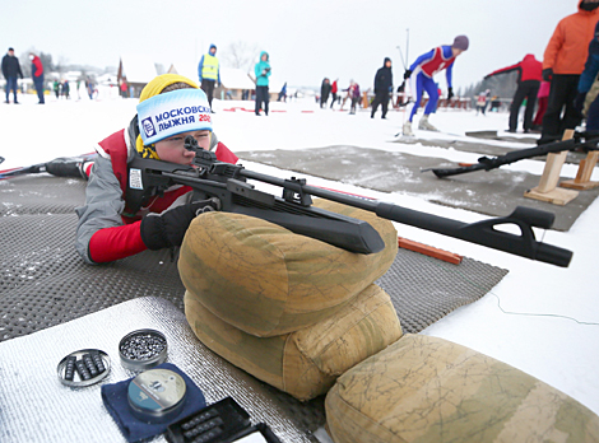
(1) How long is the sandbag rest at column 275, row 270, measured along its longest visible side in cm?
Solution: 35.4
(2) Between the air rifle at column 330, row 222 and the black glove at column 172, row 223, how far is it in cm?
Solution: 42.5
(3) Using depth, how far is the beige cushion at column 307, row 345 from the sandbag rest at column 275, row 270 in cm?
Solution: 14.3
